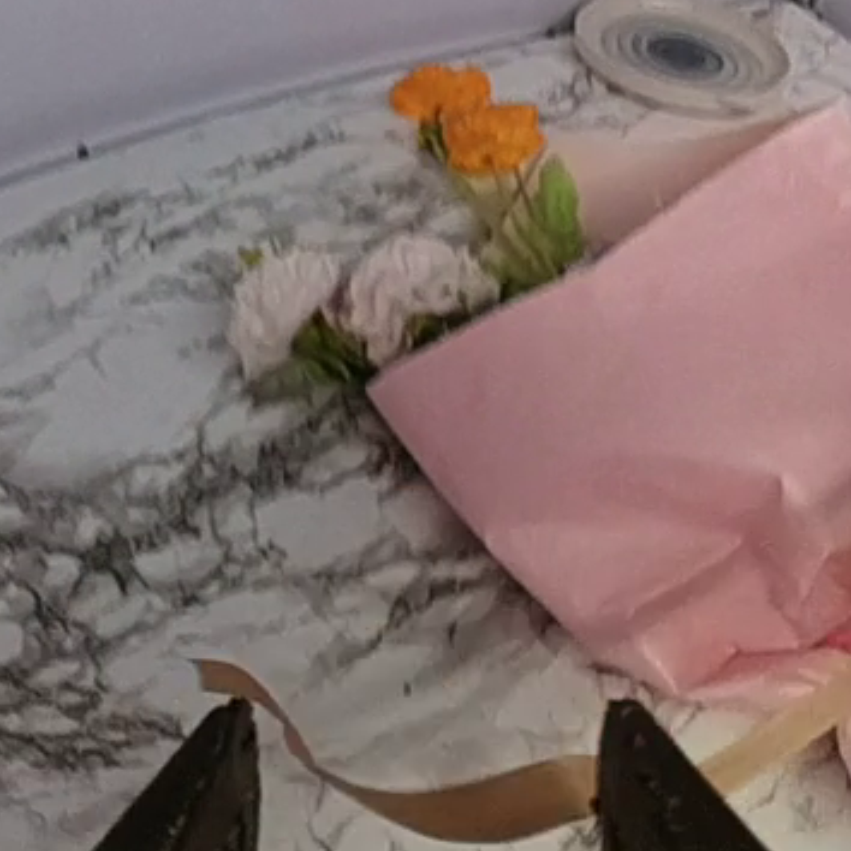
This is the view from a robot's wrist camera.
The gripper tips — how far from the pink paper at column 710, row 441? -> about 8.5 in
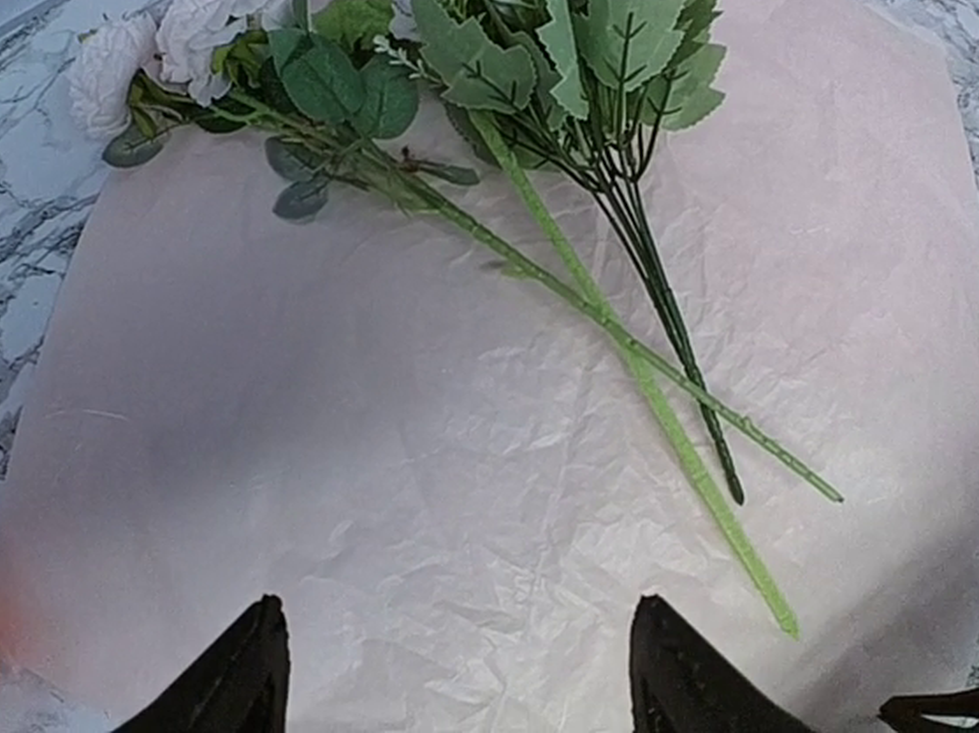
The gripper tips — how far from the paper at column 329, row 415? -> about 6.7 in
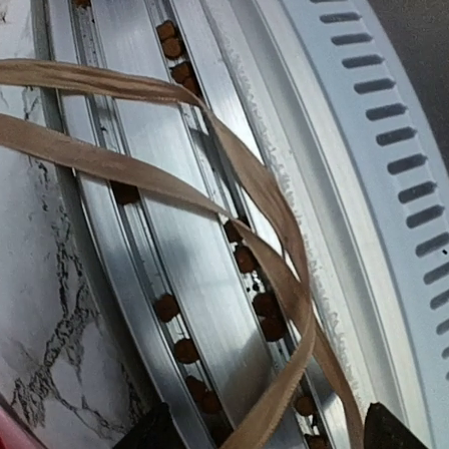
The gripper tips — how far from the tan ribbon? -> about 5.1 in
